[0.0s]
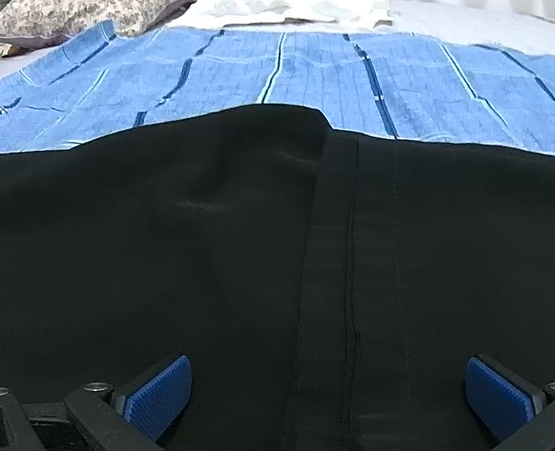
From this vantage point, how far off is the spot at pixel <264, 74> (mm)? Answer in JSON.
{"answer_mm": 452}
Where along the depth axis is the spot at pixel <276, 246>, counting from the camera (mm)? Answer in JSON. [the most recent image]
{"answer_mm": 192}
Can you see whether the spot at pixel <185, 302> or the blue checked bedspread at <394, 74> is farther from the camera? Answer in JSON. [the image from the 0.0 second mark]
{"answer": "blue checked bedspread at <394, 74>"}
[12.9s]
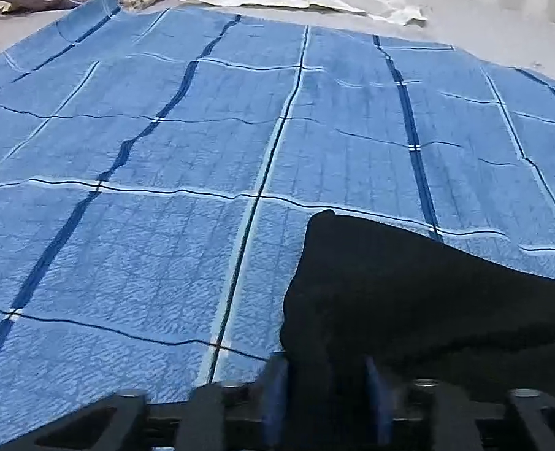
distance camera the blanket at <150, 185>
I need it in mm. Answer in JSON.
{"answer_mm": 273}
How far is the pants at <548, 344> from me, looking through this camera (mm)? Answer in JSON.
{"answer_mm": 158}
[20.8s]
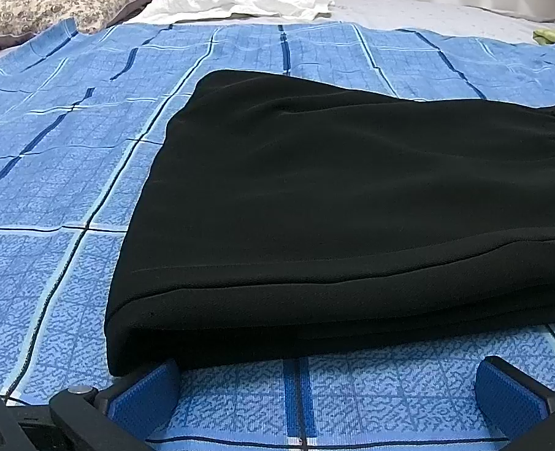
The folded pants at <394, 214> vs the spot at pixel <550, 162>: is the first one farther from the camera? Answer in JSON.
{"answer": false}
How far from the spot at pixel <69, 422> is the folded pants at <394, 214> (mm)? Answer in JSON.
{"answer_mm": 159}
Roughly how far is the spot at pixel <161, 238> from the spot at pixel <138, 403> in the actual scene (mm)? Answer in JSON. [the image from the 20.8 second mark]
{"answer_mm": 83}
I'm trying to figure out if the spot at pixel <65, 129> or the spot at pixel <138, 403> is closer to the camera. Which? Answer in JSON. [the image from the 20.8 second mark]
{"answer": "spot at pixel <138, 403>"}
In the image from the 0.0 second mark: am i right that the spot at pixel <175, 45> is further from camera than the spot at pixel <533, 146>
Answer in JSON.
{"answer": true}
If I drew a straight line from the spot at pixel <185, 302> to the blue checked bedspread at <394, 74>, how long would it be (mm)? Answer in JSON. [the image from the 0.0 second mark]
{"answer_mm": 365}
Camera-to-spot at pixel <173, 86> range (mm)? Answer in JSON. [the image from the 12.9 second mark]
{"answer_mm": 392}
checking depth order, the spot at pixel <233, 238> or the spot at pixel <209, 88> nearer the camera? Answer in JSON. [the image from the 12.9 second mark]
{"answer": "spot at pixel <233, 238>"}
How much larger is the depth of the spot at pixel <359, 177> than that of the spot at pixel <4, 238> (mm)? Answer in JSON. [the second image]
{"answer_mm": 63}
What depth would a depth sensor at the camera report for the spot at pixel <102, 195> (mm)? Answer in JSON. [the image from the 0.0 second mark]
{"answer_mm": 228}
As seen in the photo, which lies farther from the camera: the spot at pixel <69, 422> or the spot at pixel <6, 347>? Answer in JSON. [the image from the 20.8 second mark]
{"answer": "spot at pixel <6, 347>"}
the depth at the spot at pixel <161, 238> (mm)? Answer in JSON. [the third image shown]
{"answer_mm": 181}
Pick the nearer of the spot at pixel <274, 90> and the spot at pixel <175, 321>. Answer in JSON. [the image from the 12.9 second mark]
{"answer": "spot at pixel <175, 321>"}
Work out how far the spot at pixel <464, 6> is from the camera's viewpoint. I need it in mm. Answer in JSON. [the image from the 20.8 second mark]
{"answer_mm": 1467}
